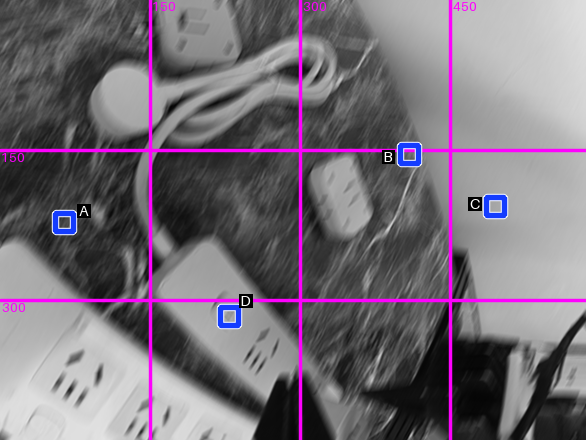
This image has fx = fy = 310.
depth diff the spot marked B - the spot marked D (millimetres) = 229
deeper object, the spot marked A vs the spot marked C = spot marked C
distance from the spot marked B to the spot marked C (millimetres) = 217
